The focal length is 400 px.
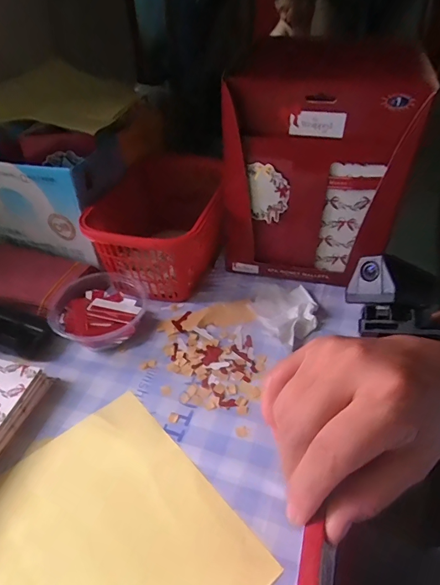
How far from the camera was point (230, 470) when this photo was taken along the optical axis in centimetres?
35.2

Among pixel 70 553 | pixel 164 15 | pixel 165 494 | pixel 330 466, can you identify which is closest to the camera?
pixel 330 466

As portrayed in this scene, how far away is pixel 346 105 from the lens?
404 mm

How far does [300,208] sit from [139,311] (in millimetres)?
229

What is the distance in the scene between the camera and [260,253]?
533 mm

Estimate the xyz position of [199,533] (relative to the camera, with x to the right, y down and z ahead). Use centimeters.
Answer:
(-1.7, 19.8, 31.6)

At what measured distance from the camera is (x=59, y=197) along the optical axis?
1.634 feet

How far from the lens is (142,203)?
694mm

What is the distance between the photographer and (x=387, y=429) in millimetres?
171

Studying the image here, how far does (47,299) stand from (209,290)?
207 millimetres

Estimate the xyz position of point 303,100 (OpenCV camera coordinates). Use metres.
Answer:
(0.083, -0.192, 0.415)

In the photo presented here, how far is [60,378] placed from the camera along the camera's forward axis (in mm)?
432

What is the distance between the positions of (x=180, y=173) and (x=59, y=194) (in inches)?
7.19

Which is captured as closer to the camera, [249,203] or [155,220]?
[249,203]

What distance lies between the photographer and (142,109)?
1.952 ft

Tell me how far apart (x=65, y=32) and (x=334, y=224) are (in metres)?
0.979

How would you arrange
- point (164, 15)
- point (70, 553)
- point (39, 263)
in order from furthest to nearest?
point (164, 15), point (39, 263), point (70, 553)

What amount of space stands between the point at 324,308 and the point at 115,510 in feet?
1.085

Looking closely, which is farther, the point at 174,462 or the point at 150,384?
the point at 150,384

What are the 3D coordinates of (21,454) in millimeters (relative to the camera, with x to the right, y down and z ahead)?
(-189, 155, 366)

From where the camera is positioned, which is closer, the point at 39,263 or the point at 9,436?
the point at 9,436

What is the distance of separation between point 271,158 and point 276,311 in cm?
17.8

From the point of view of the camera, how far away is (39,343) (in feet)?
1.532
